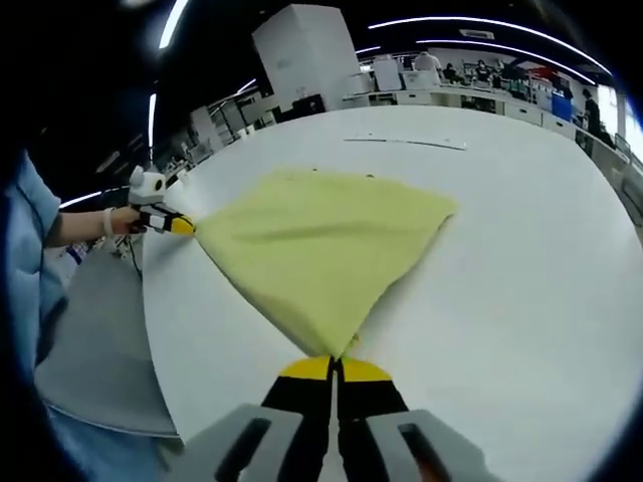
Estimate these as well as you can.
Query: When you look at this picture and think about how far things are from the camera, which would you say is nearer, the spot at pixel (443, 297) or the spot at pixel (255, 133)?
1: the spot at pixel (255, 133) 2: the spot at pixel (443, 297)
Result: 2
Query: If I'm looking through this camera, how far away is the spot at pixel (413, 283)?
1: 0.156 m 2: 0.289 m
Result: 1
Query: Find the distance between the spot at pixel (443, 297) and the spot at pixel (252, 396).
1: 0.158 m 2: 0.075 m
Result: 1
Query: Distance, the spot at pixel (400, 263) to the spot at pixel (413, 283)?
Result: 0.021 m
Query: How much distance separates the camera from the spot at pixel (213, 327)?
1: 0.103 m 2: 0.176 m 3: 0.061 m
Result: 2
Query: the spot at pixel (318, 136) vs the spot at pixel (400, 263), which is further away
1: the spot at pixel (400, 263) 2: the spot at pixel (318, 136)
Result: 2
